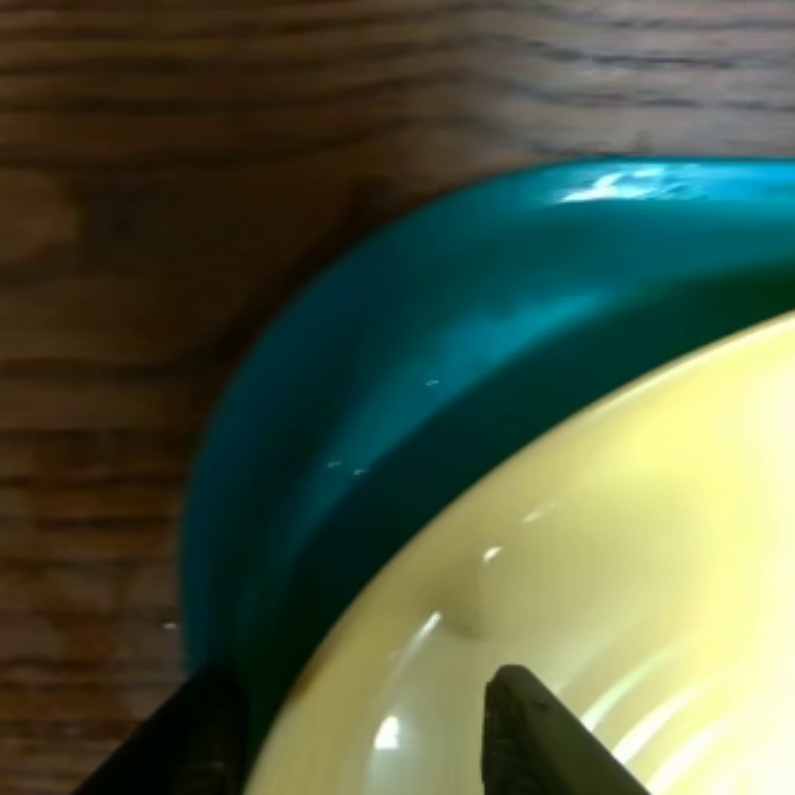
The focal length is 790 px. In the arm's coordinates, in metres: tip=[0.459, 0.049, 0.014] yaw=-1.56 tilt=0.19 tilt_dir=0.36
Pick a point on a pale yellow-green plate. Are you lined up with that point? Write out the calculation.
Pale yellow-green plate: pixel (791, 557)
Spot straight below the gripper: (365, 644)
Gap right in the picture ≈ 0.058 m
Gap up in the picture ≈ 0.012 m
Picture right, in the arm's axes = (cos(yaw), sin(yaw)) = (cos(-1.56), sin(-1.56)) = (0.011, -1.000)
Picture up, in the arm's axes = (-sin(yaw), cos(yaw)) = (1.000, 0.011)
Move = gap right × picture right + gap up × picture up = 0.058 × (0.011, -1.000) + 0.012 × (1.000, 0.011) = (0.013, -0.058) m
New position = tip + move = (0.459, 0.049) + (0.013, -0.058) = (0.472, -0.009) m
Length of the move = √(0.013² + (-0.058)²) = 0.059 m
Lined up (within 0.02 m)? 0.059 ≥ 0.02, so no
